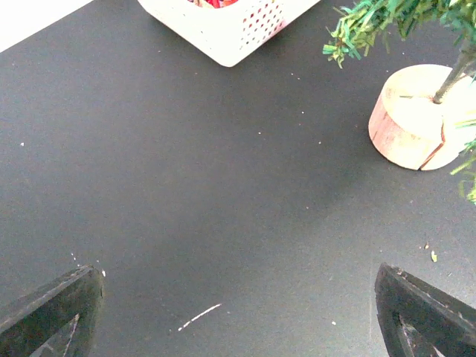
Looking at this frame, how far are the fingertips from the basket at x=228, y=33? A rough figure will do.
Approximately 29 cm
